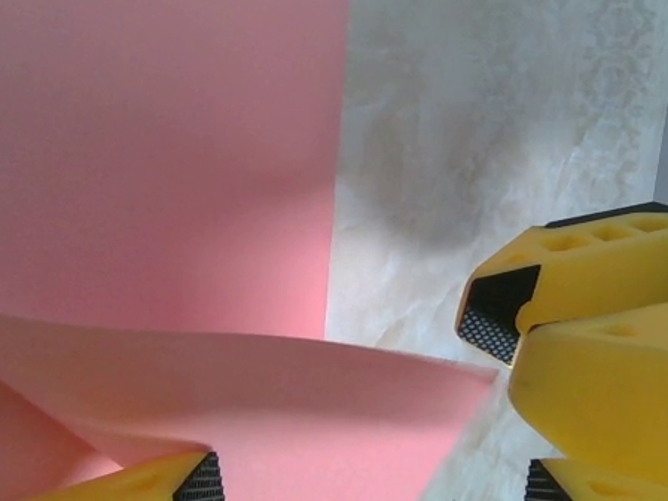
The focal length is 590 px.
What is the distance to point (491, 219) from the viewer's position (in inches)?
8.70

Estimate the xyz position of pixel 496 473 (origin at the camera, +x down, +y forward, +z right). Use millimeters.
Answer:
(110, 279, 80)

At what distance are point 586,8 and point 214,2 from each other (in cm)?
23.3

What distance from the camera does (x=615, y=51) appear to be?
33.3cm

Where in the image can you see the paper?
(275, 415)

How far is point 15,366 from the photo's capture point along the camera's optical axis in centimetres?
8.5

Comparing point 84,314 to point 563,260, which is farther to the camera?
point 563,260

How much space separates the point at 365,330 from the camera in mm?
160

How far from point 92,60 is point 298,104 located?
46mm

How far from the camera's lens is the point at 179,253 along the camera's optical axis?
10.6 centimetres

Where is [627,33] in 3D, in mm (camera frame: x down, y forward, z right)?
(-133, 350, 179)

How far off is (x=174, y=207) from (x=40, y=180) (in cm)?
2.3

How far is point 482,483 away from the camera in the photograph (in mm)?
264

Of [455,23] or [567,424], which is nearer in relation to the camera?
[567,424]

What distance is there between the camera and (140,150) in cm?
9.7

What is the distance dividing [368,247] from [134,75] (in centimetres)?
7.8

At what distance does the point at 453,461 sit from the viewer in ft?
0.752

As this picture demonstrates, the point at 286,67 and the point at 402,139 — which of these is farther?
the point at 402,139
